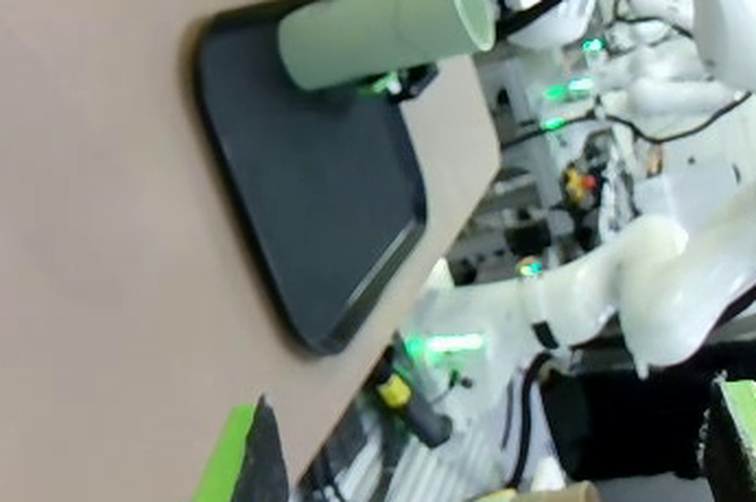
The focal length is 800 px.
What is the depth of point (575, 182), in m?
2.54
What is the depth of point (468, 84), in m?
1.16
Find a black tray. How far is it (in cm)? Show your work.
Location: (322, 173)
Edge pixels: (258, 5), (374, 304)
Apparent span = √((374 - 258)² + (304 - 5)²) = 321 px
Real span ≈ 26.3 cm
Distance from the camera = focal length · real span / apparent span = 800 · 26.3 / 321 = 65.5 cm
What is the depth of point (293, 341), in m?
0.55
